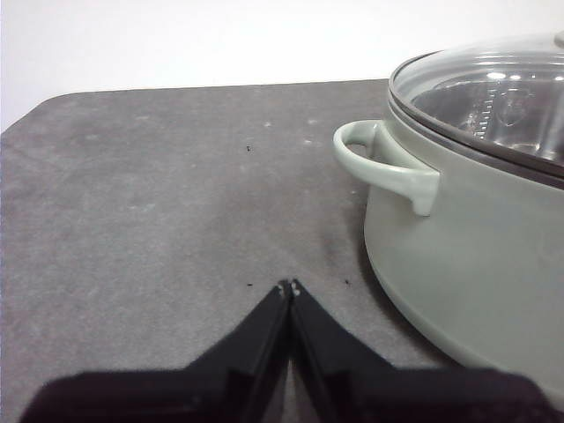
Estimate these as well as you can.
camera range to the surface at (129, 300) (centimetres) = 29.6
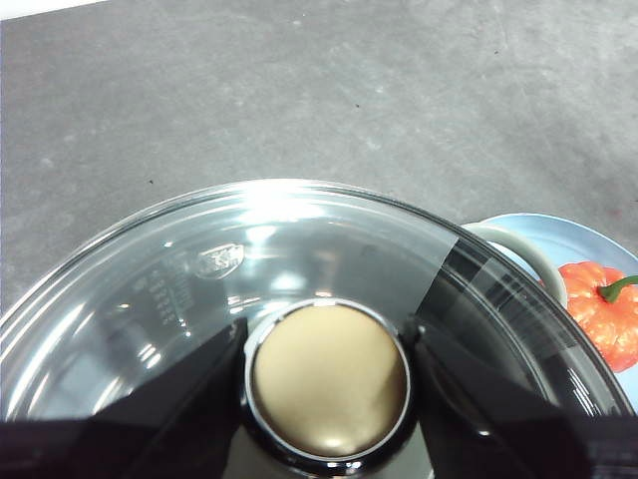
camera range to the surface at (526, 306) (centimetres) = 20.0
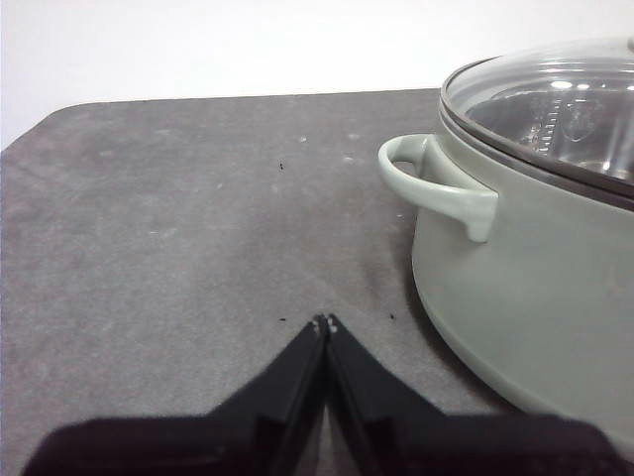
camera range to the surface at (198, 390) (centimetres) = 26.2
